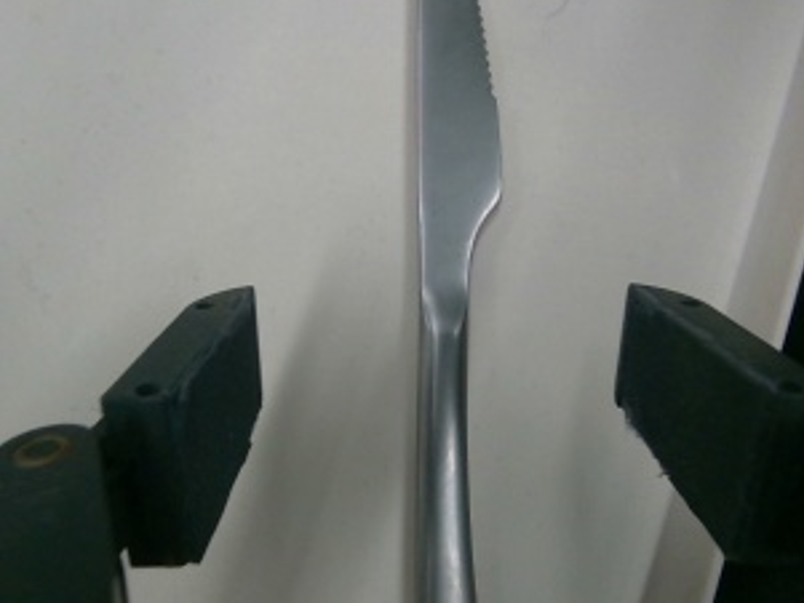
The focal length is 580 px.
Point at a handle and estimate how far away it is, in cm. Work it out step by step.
Position in the image: (444, 556)
Edge pixels: (418, 460), (466, 460)
Span in the image = 466 - 418 = 48 px
Actual span: about 1.2 cm
Distance = focal length * actual span / span in the image = 580 * 1.2 / 48 = 14.5 cm
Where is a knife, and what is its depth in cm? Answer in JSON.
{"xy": [460, 145], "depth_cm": 14.9}
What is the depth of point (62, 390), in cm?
12.7
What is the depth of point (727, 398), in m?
0.08
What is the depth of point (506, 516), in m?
0.14
